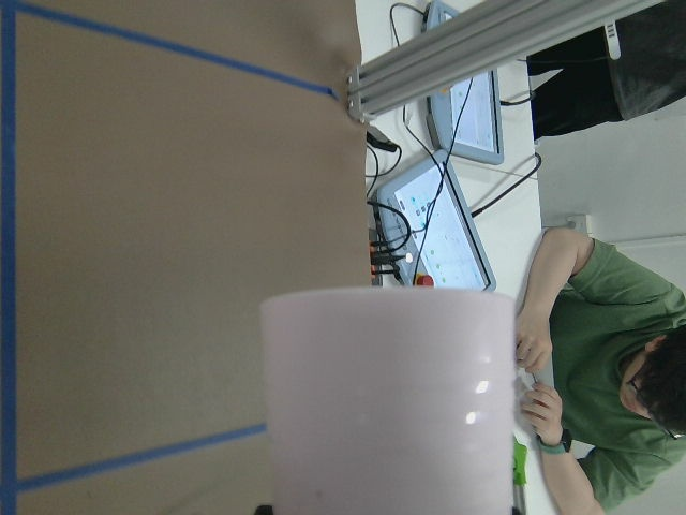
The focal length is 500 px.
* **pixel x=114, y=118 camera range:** 45 centimeters
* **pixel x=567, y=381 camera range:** 127 centimeters
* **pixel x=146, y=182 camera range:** 46 centimeters
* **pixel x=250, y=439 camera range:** 51 centimeters
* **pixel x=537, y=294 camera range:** 109 centimeters
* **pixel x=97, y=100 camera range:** 44 centimeters
